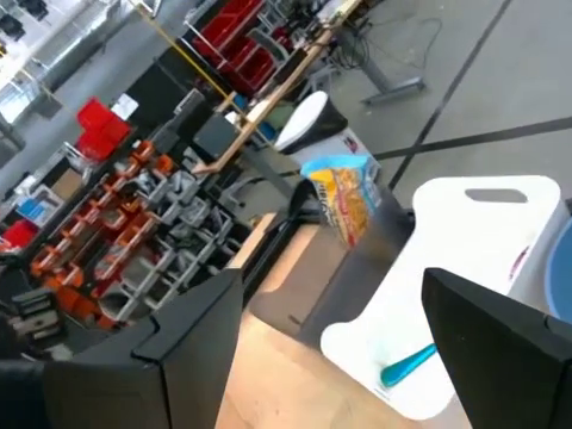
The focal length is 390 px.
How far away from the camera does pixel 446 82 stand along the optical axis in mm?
2520

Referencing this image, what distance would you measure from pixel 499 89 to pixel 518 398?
2360mm

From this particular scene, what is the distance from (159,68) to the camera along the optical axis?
181.71 inches

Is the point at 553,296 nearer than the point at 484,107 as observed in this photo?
Yes

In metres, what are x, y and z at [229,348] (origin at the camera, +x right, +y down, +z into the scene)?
(-0.013, 0.032, 0.091)

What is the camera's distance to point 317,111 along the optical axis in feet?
7.00

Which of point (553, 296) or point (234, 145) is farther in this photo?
point (234, 145)

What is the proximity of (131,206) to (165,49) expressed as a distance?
3.25 metres

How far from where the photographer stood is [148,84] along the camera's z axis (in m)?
4.58

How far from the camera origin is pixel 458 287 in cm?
8.8

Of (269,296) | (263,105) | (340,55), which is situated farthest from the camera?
(340,55)

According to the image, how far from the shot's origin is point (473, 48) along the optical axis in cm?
254.6

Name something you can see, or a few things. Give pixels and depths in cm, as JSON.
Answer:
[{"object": "white cutting board", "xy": [471, 257], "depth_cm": 37.3}]

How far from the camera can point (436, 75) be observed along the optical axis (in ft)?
8.81

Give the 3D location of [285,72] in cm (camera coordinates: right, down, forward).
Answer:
(-0.3, -92.0, 249.3)

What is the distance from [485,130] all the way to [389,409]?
1900 mm

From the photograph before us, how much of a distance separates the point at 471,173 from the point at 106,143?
1834 millimetres

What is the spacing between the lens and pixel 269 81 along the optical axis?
2581 mm
